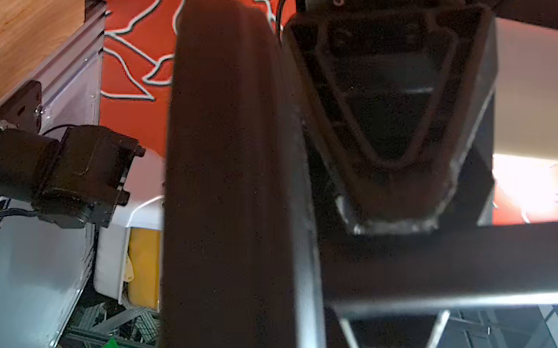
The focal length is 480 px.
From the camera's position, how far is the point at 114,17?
27.90 inches

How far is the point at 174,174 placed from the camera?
0.241ft

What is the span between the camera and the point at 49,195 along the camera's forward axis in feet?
1.529

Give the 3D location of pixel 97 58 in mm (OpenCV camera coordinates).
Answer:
(-288, -172, 730)

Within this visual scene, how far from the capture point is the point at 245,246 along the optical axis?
6.9cm

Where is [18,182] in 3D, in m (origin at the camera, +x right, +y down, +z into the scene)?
(-0.252, 0.006, 0.465)

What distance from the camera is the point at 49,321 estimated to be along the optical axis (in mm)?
861

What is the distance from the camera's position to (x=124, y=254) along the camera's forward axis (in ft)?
3.473

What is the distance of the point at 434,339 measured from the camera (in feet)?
0.527

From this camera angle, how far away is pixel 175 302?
0.069 m

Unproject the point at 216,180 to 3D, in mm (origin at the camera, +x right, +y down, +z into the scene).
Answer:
(-9, 0, 72)

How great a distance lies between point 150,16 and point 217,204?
70.1 cm

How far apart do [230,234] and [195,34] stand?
34 mm

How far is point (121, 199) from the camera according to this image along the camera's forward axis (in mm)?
483

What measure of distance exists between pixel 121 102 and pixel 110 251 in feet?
1.249
